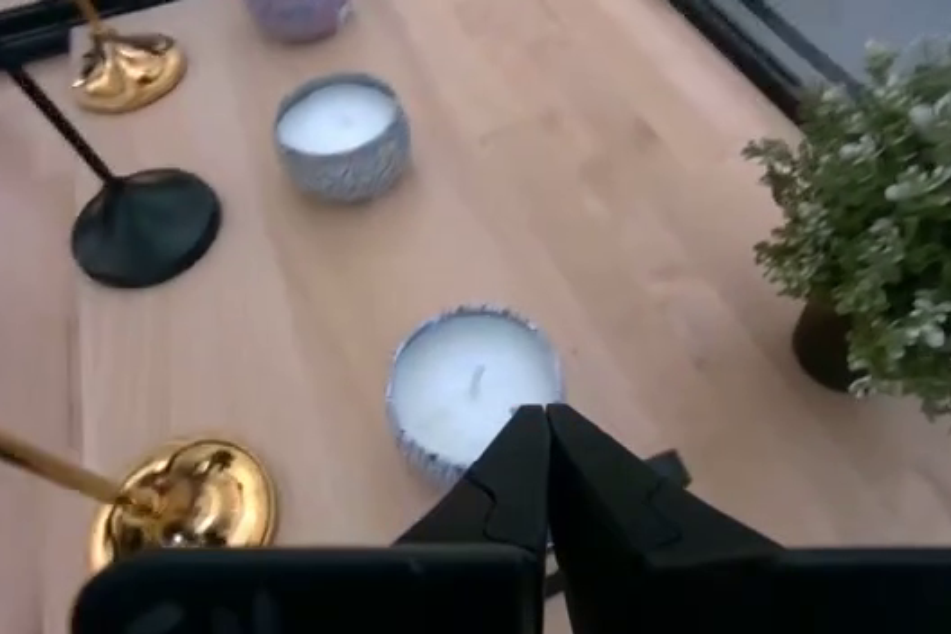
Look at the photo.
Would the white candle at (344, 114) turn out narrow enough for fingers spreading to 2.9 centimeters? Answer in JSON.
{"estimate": false}

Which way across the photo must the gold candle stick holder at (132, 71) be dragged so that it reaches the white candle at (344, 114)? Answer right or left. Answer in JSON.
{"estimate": "right"}

